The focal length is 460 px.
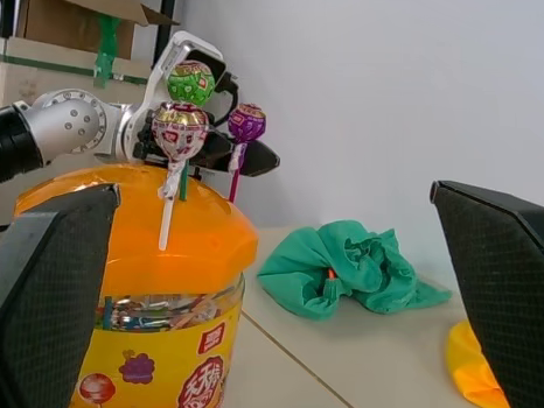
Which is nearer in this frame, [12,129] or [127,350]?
[127,350]

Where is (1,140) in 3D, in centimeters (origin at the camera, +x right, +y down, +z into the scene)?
(-21.2, -5.0, 34.8)

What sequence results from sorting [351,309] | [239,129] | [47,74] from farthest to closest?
1. [47,74]
2. [351,309]
3. [239,129]

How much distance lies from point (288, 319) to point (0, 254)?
1.819ft

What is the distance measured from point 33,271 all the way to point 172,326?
0.187 m

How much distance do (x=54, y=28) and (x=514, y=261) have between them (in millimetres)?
1069

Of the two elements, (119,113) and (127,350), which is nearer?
(127,350)

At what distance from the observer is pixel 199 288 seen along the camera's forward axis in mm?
243

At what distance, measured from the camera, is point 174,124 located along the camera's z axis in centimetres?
21.4

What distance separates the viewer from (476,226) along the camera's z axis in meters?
0.085

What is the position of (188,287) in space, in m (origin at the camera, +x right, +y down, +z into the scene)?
(-0.043, 0.043, 0.239)

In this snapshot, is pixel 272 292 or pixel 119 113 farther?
pixel 272 292

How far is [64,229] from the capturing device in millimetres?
72

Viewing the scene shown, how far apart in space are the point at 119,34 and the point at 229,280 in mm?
930

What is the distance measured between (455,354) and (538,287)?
0.543m

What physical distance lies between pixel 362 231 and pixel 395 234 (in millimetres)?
116

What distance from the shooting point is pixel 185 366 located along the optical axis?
0.830 ft

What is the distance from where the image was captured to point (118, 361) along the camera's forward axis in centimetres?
23.4

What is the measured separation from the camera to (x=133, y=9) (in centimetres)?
97.4

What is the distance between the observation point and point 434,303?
734 mm

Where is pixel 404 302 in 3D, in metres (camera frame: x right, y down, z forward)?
(0.191, 0.142, 0.679)

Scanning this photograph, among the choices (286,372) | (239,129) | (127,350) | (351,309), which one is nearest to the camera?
(127,350)

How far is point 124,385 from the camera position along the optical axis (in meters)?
0.240
